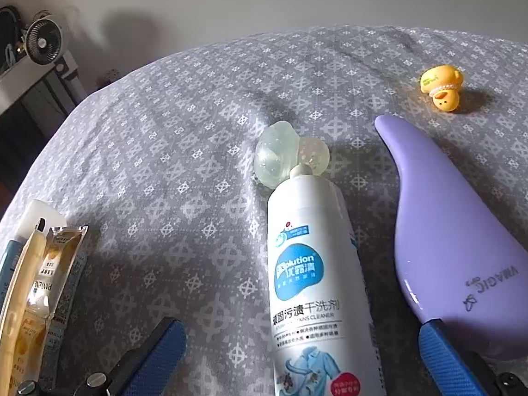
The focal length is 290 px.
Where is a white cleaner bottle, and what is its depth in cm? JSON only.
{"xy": [325, 300], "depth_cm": 10.2}
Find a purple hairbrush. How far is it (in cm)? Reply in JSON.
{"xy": [464, 255], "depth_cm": 10.9}
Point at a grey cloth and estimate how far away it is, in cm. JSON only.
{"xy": [163, 162], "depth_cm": 23.1}
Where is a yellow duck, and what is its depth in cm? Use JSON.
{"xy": [441, 88], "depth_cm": 20.1}
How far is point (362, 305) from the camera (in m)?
0.11
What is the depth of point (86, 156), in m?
0.28
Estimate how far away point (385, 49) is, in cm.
27.9
